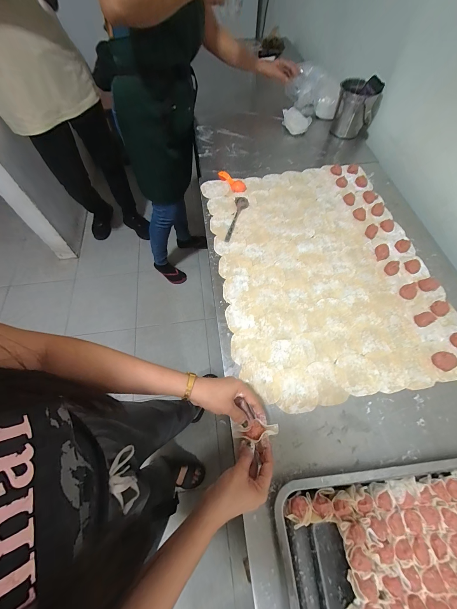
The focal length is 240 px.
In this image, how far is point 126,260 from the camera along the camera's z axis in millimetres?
1641

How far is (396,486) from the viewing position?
0.380 metres

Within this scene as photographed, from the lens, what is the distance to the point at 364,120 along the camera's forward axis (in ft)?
2.686

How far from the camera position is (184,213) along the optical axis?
1.185m

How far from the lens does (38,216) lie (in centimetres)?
138.0

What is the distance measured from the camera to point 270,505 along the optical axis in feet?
1.280

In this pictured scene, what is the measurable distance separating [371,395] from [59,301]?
1671 mm

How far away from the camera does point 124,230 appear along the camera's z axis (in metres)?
1.727

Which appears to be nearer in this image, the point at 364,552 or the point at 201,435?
the point at 364,552

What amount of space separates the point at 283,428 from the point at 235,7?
110.9cm

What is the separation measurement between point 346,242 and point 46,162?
62.39 inches

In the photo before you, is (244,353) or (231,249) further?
(231,249)

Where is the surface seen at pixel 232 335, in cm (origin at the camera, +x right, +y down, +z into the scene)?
(0.8, 6.6, 52.7)

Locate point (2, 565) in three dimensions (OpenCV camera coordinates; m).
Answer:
(-0.126, 0.146, 0.137)

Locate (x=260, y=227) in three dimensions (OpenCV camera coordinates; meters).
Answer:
(0.087, -0.212, 0.673)

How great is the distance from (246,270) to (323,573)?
1.785 ft

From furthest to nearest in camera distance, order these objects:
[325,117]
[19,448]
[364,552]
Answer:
[325,117]
[364,552]
[19,448]

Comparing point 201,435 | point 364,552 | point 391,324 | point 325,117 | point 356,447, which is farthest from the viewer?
point 201,435

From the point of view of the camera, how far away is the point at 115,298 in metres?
1.507

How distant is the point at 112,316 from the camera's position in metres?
1.442

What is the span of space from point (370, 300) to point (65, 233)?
1831 mm

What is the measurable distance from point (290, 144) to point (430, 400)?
0.869 meters

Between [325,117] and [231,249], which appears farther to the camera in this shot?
[325,117]
